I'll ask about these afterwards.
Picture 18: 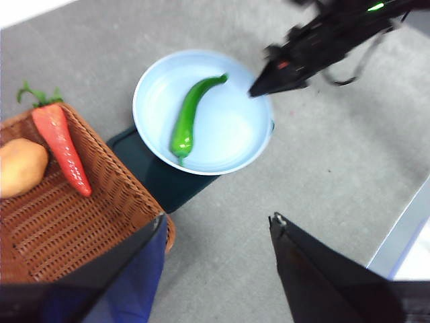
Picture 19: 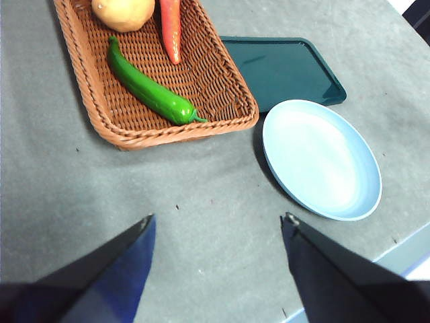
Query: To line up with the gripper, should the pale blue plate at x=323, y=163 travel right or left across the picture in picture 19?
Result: left
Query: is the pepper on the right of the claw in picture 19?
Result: no
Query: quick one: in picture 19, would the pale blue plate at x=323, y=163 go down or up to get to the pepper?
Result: up
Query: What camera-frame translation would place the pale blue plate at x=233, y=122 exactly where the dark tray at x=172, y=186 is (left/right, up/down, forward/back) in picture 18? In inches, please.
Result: left by 3.8, down by 4.2, back by 2.5
